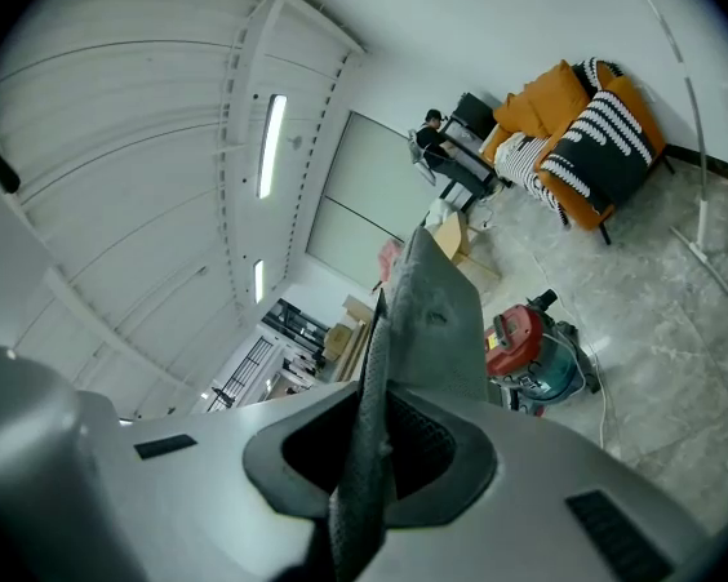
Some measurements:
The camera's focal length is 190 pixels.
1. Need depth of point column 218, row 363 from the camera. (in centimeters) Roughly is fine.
about 334 cm
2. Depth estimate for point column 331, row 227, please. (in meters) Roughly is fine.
about 4.26 m
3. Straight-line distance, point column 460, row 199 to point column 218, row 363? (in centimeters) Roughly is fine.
about 544 cm
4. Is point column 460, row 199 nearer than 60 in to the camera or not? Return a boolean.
false
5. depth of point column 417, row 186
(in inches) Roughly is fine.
about 123 in
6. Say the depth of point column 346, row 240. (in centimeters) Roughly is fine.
about 436 cm
